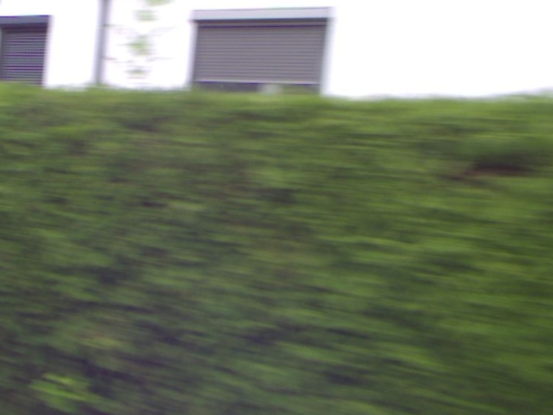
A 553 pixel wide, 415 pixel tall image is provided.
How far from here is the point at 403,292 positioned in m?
3.25

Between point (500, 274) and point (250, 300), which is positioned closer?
point (500, 274)

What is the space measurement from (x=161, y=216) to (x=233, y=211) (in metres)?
0.36

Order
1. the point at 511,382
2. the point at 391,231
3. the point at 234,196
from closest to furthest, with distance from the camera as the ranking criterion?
the point at 511,382 → the point at 391,231 → the point at 234,196

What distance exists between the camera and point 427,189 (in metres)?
3.27

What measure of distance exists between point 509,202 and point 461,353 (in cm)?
59

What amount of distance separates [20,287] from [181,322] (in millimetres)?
988

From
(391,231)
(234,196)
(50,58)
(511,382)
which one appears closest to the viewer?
(511,382)

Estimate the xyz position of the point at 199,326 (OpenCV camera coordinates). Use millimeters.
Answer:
(-357, 527, 3540)

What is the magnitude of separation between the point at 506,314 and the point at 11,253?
241 cm

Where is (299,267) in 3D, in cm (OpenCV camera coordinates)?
(9, 25, 342)

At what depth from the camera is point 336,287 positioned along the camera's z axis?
332cm

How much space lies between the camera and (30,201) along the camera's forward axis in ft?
12.7

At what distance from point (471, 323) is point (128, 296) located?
1575mm

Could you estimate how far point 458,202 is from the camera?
10.5ft

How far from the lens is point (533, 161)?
128 inches

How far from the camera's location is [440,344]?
3.20 m

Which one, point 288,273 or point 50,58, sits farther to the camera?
point 50,58

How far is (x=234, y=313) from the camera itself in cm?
348

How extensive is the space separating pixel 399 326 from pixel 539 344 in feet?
1.67

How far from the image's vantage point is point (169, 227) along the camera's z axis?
363 centimetres

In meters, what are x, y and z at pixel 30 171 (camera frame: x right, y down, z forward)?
(-1.29, -0.19, 3.94)

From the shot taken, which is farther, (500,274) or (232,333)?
(232,333)
